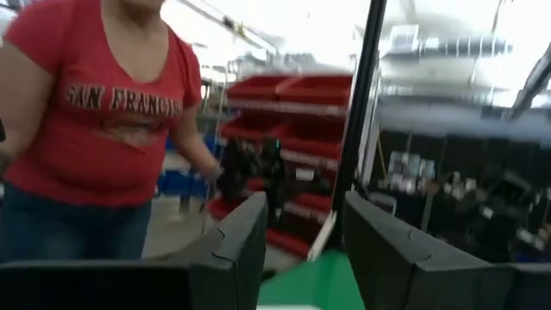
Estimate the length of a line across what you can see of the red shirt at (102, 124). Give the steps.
Real size: about 41.6 cm
Edges: (102, 21), (102, 205)
Size in the image = 205 - 21 = 184 px
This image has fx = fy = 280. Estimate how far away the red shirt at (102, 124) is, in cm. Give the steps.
Distance = focal length * real size / size in the image = 280 * 41.6 / 184 = 63.3 cm
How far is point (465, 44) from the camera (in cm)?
349.4
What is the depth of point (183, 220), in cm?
314.3
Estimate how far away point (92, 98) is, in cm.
58.0
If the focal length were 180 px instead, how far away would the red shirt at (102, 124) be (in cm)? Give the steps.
Distance = focal length * real size / size in the image = 180 * 41.6 / 184 = 40.7 cm
